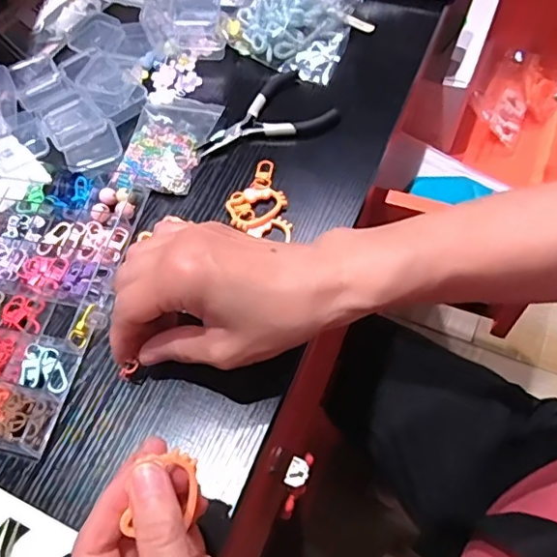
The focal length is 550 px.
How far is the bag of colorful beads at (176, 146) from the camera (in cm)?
44.4
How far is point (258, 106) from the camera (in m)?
0.436
